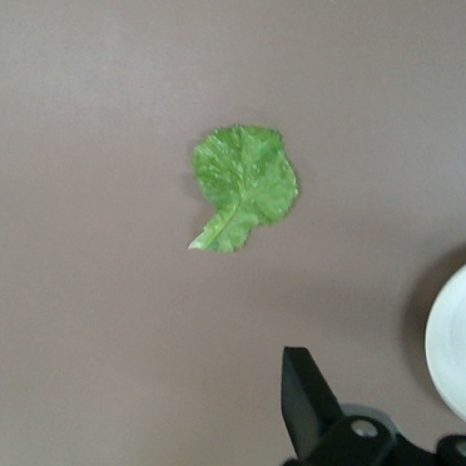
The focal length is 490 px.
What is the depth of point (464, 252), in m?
0.556
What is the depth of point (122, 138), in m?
0.603
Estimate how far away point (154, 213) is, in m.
0.607
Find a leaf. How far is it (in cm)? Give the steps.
Pixel: (242, 165)
Edges: (243, 243), (247, 126)
Size in pixels = sqrt((247 - 243)^2 + (243 - 126)^2) = 117 px
True size: about 14.0 cm
Distance from the camera = focal length * true size / size in pixels = 490 * 14.0 / 117 = 58.6 cm
